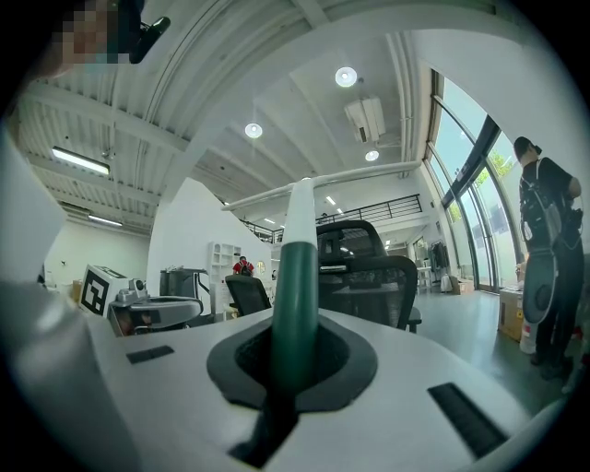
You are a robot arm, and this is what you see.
The picture puts the surface at (226, 175) at a depth of 5.28 m.
The picture puts the surface at (390, 235) at a depth of 4.81 m.
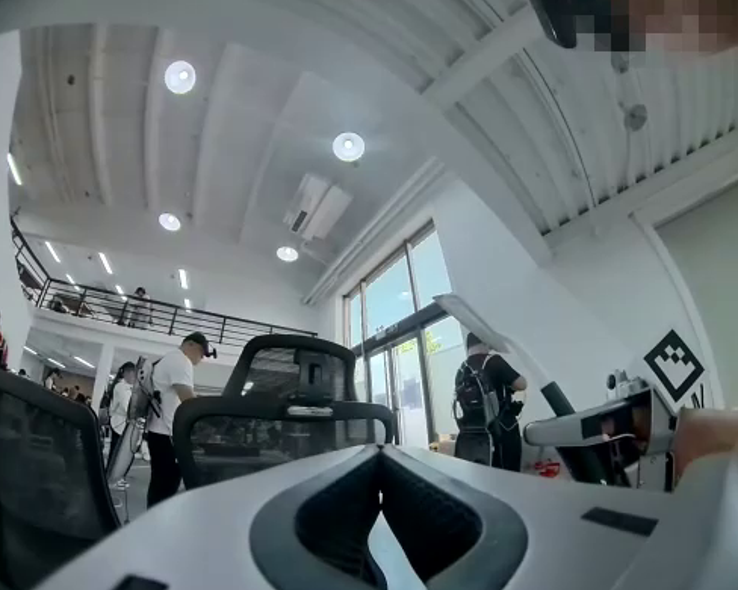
The picture puts the surface at (409, 333) at a depth of 3.77 m.
The picture puts the surface at (215, 185) at a depth of 3.97 m.
